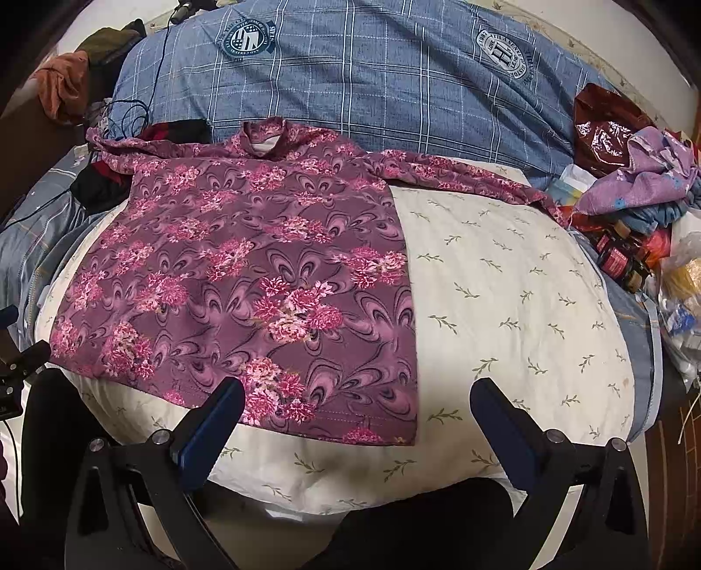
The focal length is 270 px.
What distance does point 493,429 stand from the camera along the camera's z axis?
0.080 meters

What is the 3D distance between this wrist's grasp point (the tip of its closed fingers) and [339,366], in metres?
0.072

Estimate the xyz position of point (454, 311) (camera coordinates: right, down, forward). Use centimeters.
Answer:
(9.0, 1.0, 23.2)

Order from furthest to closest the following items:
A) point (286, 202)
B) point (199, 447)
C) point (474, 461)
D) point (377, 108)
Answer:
point (377, 108)
point (286, 202)
point (474, 461)
point (199, 447)

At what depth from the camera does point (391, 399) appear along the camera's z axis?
0.188 meters

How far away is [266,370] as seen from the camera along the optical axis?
0.644 feet

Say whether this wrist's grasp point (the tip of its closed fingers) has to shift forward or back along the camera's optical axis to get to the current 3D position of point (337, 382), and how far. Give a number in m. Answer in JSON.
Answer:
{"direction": "forward", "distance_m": 0.064}

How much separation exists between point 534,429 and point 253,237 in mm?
277

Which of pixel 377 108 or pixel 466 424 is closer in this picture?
pixel 466 424

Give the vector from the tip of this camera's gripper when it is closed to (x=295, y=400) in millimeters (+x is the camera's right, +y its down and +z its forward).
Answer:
(-45, 38, 59)

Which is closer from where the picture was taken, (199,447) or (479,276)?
(199,447)

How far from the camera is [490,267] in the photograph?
270mm

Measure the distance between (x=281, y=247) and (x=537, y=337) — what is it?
0.270 meters

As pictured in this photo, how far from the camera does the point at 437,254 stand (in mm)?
275

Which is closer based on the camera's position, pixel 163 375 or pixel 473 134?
pixel 163 375

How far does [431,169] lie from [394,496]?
0.466 metres

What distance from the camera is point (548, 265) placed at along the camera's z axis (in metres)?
0.282

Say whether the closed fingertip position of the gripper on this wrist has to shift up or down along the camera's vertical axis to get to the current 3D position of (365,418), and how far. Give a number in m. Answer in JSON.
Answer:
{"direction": "down", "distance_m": 0.048}

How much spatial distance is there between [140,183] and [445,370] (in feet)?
1.779

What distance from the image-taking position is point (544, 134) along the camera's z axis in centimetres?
38.8

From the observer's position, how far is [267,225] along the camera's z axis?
0.286m

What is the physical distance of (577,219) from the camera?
37.2 cm

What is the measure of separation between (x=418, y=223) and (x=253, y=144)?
382 mm

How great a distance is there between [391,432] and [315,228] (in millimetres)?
218

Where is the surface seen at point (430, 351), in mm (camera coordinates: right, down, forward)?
(61, 42, 210)

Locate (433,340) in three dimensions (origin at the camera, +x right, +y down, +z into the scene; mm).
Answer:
(65, 34, 215)

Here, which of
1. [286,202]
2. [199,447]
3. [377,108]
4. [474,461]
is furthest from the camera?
[377,108]
